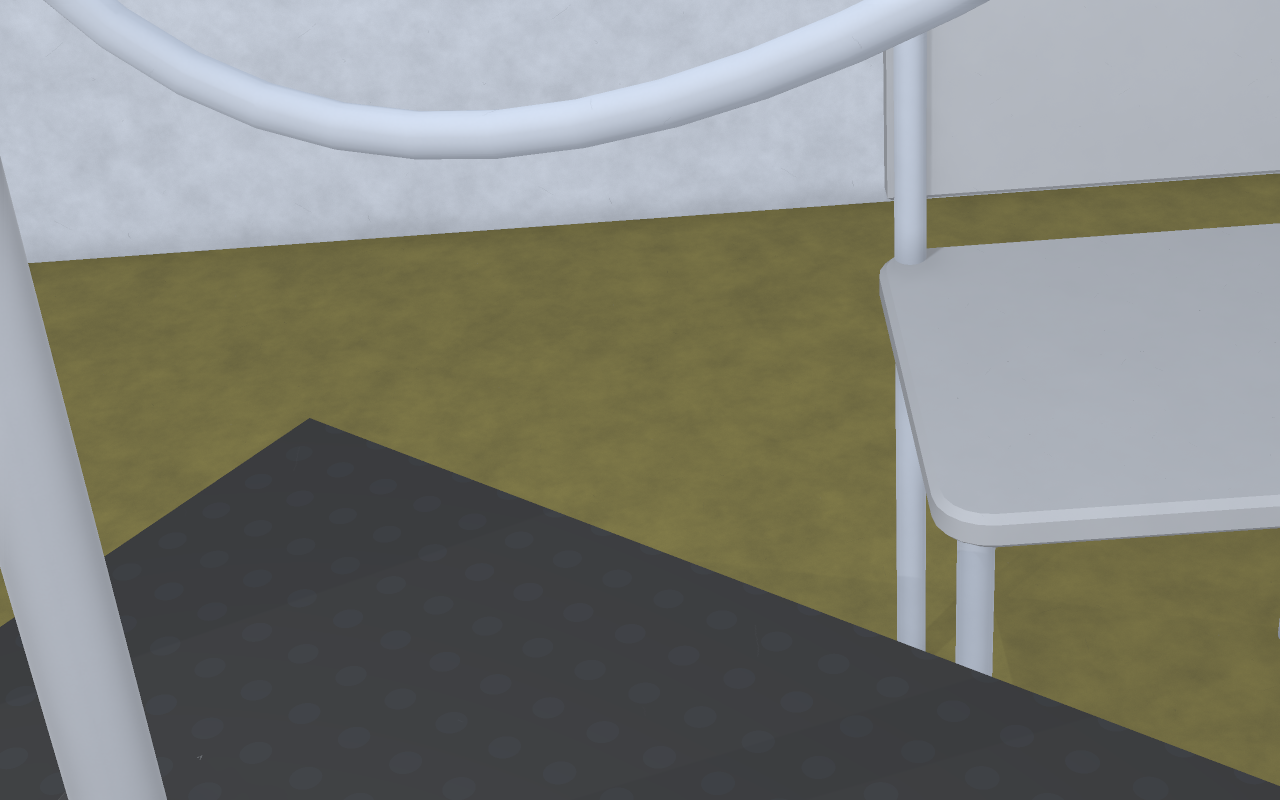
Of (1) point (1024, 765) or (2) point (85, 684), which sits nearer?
(2) point (85, 684)

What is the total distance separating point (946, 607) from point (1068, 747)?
145.7cm

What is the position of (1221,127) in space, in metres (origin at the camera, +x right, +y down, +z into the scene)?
(0.497, -0.233, 1.777)

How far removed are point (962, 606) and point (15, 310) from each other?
1.121 metres

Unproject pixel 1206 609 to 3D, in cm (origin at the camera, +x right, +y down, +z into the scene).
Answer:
(57.7, 21.3, 212.0)

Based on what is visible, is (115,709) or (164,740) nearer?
(115,709)

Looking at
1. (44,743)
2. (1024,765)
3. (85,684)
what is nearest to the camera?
(85,684)

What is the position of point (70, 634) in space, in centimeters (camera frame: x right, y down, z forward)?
(-15.7, 6.5, 57.3)

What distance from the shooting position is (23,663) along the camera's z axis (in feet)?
2.590

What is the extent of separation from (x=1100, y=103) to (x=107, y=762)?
1.334m

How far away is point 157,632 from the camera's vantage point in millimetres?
800

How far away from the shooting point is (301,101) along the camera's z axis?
45.9 centimetres

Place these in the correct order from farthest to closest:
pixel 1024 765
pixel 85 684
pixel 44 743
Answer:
pixel 44 743 > pixel 1024 765 > pixel 85 684

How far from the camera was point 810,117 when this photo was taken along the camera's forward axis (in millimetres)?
2863

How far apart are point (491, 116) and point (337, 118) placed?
37 mm

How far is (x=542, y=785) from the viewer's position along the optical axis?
0.712m

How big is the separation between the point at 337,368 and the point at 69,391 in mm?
343

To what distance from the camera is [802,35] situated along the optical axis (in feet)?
1.332

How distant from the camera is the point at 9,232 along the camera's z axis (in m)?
0.517

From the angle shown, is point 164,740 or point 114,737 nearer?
point 114,737

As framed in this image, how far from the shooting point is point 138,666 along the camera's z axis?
2.568 ft

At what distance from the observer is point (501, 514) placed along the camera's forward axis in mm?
850

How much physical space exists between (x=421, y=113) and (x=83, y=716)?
0.760 ft
